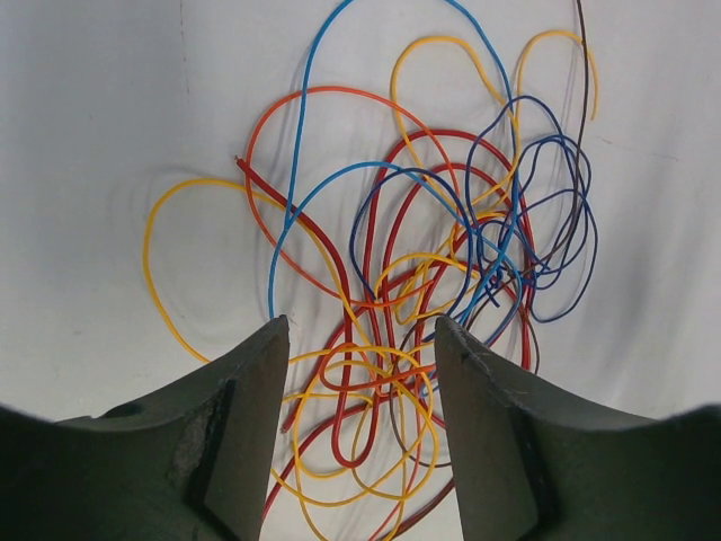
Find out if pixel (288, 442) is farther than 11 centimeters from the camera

yes

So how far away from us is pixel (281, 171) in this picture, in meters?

roughly 0.196 meters

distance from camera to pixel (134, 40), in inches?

roughly 6.3 inches

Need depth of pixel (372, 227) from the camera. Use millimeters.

roughly 221 millimeters

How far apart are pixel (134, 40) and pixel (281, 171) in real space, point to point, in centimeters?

roughly 7.2 centimeters

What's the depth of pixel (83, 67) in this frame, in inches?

roughly 6.1 inches

